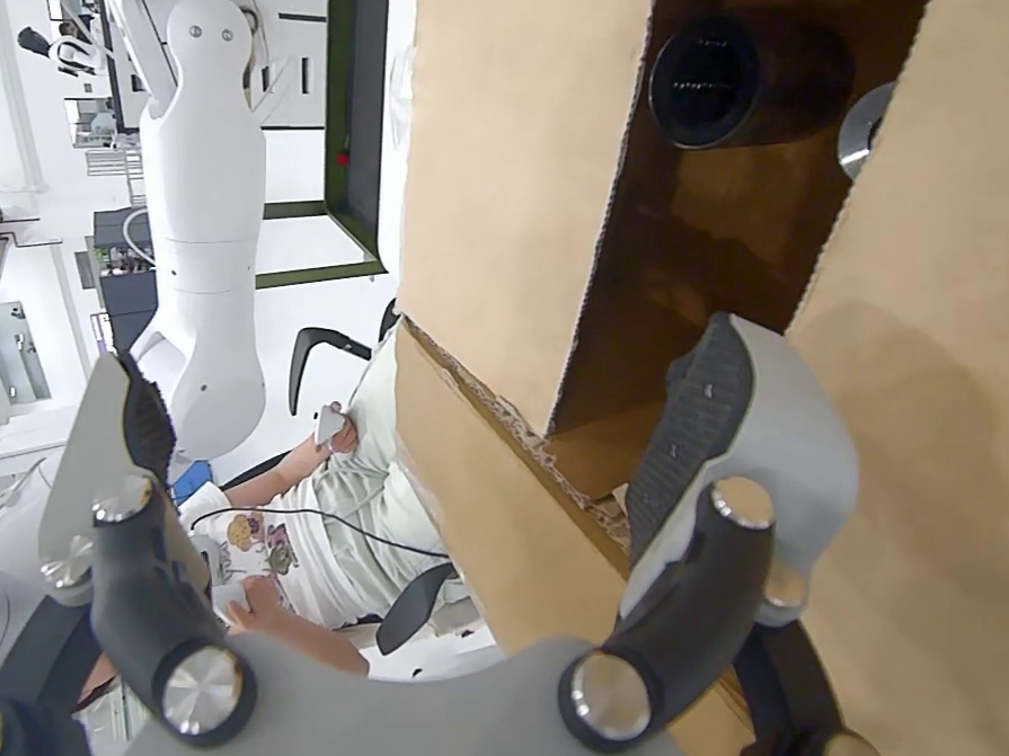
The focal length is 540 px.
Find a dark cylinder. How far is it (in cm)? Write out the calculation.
Position in the image: (745, 82)
Edge pixels: (746, 12), (755, 145)
Size in the image = sqrt((755 - 746)^2 + (145 - 12)^2) = 133 px
Real size: about 4.9 cm
Depth = focal length * real size / size in the image = 540 * 4.9 / 133 = 19.9 cm
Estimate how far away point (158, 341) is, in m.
0.469
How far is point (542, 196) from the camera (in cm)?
18.7
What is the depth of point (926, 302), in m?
0.092
